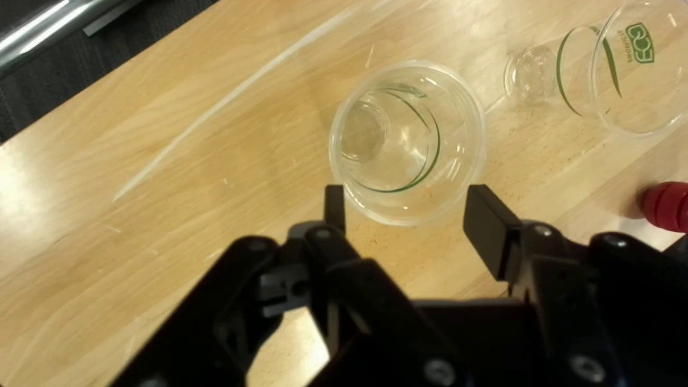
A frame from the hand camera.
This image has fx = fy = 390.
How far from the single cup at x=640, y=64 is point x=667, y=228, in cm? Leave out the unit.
16.1

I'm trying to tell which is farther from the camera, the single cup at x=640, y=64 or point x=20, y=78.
point x=20, y=78

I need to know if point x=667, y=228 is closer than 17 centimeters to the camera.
no

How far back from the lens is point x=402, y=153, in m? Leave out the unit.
0.343

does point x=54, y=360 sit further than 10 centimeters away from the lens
yes

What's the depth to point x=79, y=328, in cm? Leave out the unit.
31.5

